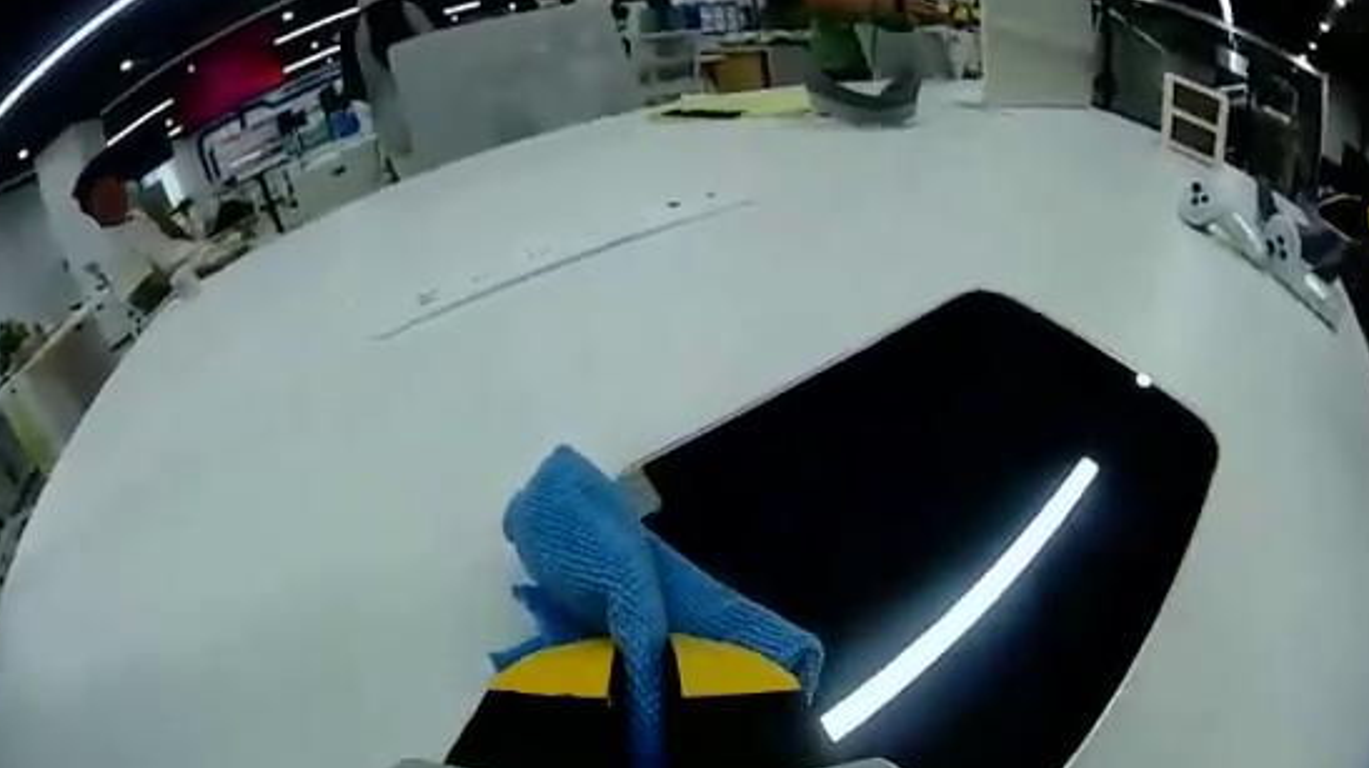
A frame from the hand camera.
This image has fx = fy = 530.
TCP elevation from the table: 1.9 cm
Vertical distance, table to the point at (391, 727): 0.0 cm
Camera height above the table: 13.4 cm
